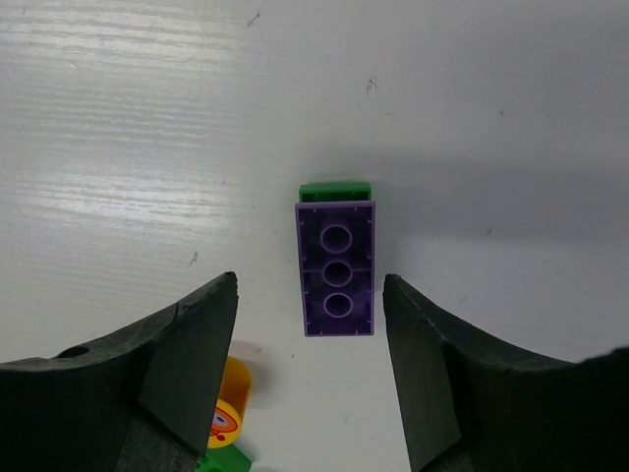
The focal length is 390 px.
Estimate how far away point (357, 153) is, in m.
0.174
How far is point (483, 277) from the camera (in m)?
0.197
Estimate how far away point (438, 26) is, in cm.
15.2
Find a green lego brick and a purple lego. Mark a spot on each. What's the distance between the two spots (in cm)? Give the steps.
Green lego brick: pixel (328, 191), depth ≈ 17.5 cm
Purple lego: pixel (335, 230), depth ≈ 16.7 cm
Difference in the image plane ≈ 1.8 cm
Depth difference = 17.5 - 16.7 = 0.8 cm
Distance = sqrt(difference in the image plane^2 + depth difference^2) = sqrt(1.8^2 + 0.8^2) = 2.0 cm
